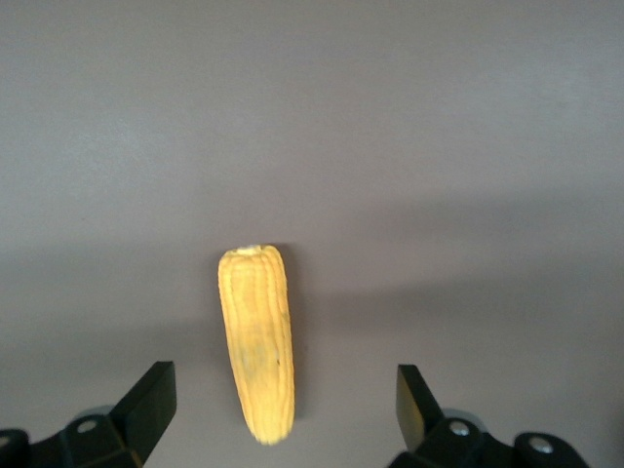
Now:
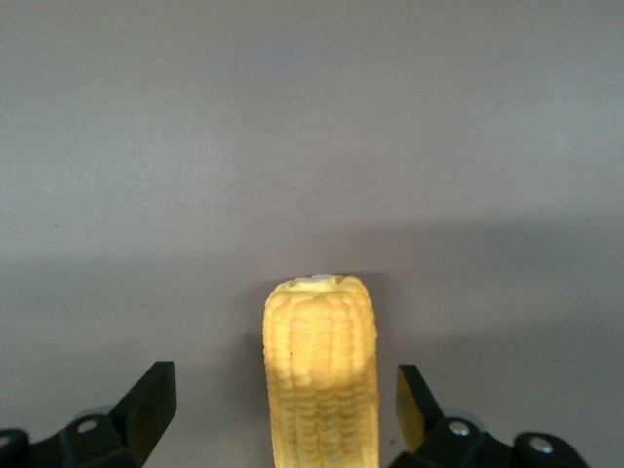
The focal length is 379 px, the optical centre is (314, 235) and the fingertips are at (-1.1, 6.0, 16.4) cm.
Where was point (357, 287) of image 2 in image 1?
[272, 251]
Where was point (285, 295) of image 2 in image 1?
[228, 257]
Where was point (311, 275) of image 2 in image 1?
[247, 245]
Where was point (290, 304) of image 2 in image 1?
[230, 263]
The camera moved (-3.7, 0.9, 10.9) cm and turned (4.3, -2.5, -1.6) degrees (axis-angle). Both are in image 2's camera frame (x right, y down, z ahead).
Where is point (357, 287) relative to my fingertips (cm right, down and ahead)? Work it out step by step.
Match in image 1: (272, 251)
Lens distortion: small
With the camera's turn undone = (272, 251) rotated by (-4.3, 2.5, 1.6) degrees = (288, 279)
Shift in x = 288 − 357 = -69 px
Pixels from centre = 288 − 314 = -26 px
Depth = (focal length × move right − pixels from centre × move ahead) / shift = (379 × (-3.7) − (-26) × 10.9) / (-69) = (-1402.3 − (-283.4)) / (-69) = -1118.9 / (-69) = 16.2 cm
Right of the camera = (x − centre x) × depth / focal length = (357 − 314) × 16.2 / 379 = 1.8 cm
Down from the camera = (y − centre y) × depth / focal length = (287 − 235) × 16.2 / 379 = 2.2 cm
From the fingertips = (right, down, depth) − fingertips = (1.8, 2.2, 16.2) − (-1.1, 6.0, 16.4) = (2.9, -3.8, -0.2) cm
Between the fingers? no
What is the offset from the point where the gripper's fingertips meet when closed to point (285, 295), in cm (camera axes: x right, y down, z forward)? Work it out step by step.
Match in image 1: (228, 257)
Lens distortion: small
With the camera's turn undone = (228, 257) rotated by (-4.3, 2.5, 1.6) degrees = (244, 283)
Shift in x = 244 − 285 = -41 px
Pixels from centre = 244 − 314 = -70 px
Depth = (focal length × move right − pixels from centre × move ahead) / shift = (379 × (-3.7) − (-70) × 10.9) / (-41) = (-1402.3 − (-763)) / (-41) = -639.3 / (-41) = 15.6 cm
Right of the camera = (x − centre x) × depth / focal length = (285 − 314) × 15.6 / 379 = -1.2 cm
Down from the camera = (y − centre y) × depth / focal length = (295 − 235) × 15.6 / 379 = 2.5 cm
From the fingertips = (right, down, depth) − fingertips = (-1.2, 2.5, 15.6) − (-1.1, 6.0, 16.4) = (-0.1, -3.5, -0.8) cm
Between the fingers? no
